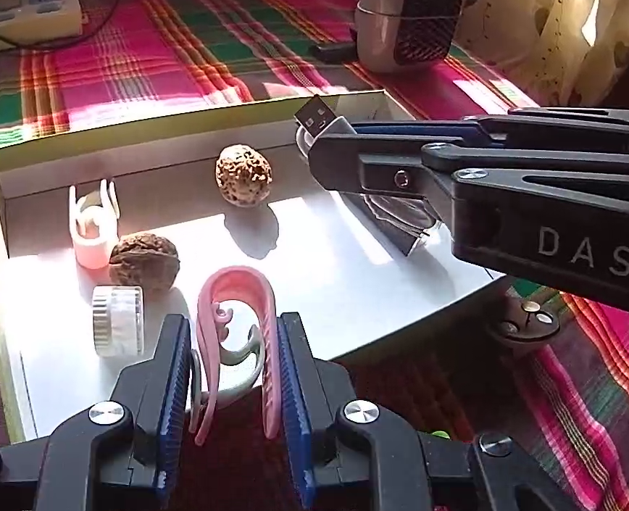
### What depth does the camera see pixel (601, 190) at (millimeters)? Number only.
74

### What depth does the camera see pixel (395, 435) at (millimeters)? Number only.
78

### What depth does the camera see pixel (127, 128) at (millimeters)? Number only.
203

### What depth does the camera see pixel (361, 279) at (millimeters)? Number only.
222

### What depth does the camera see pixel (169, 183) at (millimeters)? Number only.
228

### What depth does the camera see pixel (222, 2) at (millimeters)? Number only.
424

